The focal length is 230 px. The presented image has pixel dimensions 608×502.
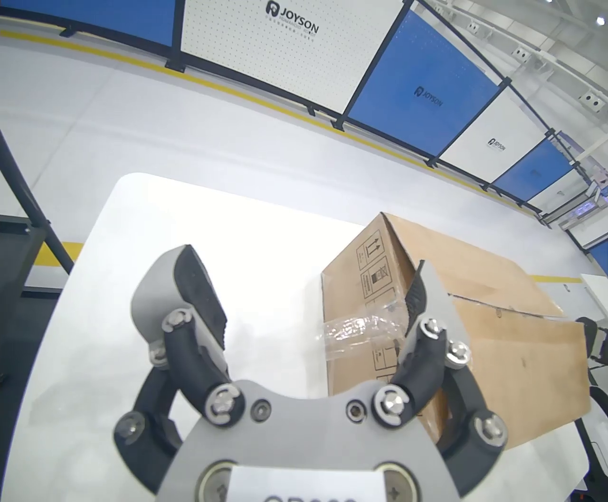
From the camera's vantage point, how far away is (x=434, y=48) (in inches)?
71.84

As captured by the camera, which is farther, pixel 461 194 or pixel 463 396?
pixel 461 194

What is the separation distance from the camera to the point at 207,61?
167.8 centimetres

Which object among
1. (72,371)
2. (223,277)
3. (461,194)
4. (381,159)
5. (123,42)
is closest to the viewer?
(72,371)

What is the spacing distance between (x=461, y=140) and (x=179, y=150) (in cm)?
306.7

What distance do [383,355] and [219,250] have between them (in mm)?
259

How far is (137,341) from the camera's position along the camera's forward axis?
0.780ft

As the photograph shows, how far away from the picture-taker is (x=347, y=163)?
1972 mm

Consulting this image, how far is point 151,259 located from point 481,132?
3554mm

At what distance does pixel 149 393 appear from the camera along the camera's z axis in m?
0.063

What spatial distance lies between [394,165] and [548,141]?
96.30 inches

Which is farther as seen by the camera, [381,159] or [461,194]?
[461,194]

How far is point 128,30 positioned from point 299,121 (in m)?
1.355

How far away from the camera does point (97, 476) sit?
0.172 meters

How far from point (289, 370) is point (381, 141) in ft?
9.274

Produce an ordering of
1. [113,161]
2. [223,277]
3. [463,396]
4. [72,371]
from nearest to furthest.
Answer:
1. [463,396]
2. [72,371]
3. [223,277]
4. [113,161]

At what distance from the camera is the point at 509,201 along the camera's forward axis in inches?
152.06

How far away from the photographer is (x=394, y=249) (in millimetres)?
251

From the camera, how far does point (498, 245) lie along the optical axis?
257.4 cm

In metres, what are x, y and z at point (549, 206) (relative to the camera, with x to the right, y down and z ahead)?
(4.881, -0.914, 4.269)

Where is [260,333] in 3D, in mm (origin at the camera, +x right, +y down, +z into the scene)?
(-65, 109, 300)

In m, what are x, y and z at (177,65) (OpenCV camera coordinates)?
(-1.010, -1.411, 1.635)

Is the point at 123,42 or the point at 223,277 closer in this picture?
the point at 223,277
